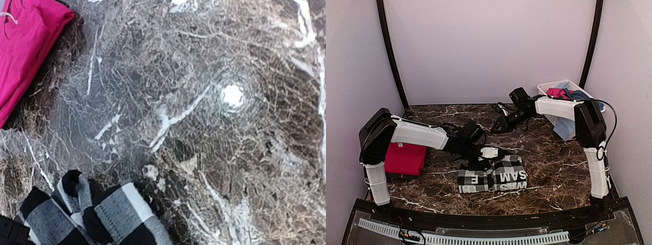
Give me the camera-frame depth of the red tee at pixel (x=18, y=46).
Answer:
It's roughly 331 millimeters from the lens.
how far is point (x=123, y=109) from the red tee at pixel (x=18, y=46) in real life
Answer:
Around 228 millimeters, point to point.
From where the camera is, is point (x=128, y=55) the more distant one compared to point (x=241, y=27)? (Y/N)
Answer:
Y
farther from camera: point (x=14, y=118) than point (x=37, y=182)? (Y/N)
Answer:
Y
